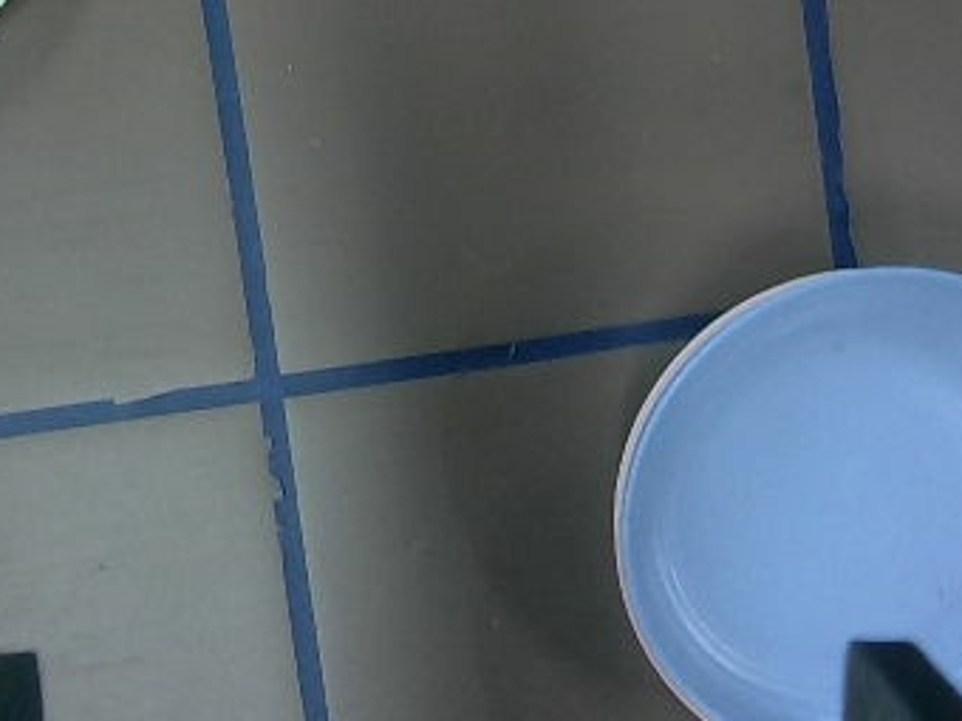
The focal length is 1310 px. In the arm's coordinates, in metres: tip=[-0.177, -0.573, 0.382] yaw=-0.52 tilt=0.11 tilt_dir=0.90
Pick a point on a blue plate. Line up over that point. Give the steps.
Blue plate: pixel (881, 453)
Spot straight below the gripper: (357, 344)
Error right in the picture ≈ 0.213 m
Error up in the picture ≈ -0.050 m
Picture right, in the arm's axes = (cos(yaw), sin(yaw)) = (cos(-0.52), sin(-0.52)) = (0.868, -0.497)
Picture up, in the arm's axes = (-sin(yaw), cos(yaw)) = (0.497, 0.868)
Move = error right · picture right + error up · picture up = 0.213 · (0.868, -0.497) + (-0.050) · (0.497, 0.868) = (0.160, -0.149) m
Target = tip + move = (-0.177, -0.573) + (0.160, -0.149) = (-0.017, -0.722) m
Length of the move = √(0.160² + (-0.149)²) = 0.219 m
Lined up before the move (within 0.02 m)? 0.219 ≥ 0.02, so no
